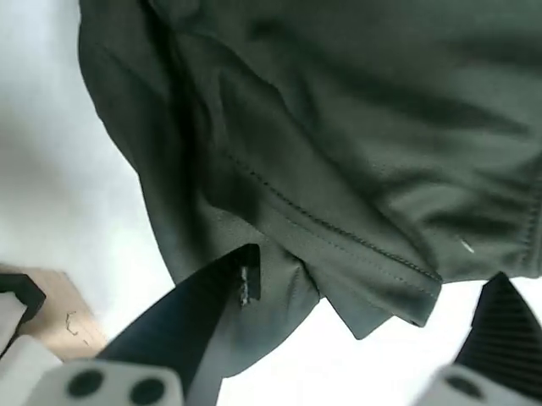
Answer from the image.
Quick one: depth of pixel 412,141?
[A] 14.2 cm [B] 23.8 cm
[A] 14.2 cm
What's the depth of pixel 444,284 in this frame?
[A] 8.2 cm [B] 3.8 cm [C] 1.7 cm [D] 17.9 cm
[D] 17.9 cm
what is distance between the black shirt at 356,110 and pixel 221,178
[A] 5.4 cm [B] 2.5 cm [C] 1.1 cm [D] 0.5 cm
[A] 5.4 cm
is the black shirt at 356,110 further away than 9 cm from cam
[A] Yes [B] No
[A] Yes
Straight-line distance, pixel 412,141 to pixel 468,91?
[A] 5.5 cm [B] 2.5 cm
[B] 2.5 cm
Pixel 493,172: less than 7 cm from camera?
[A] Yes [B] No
[B] No
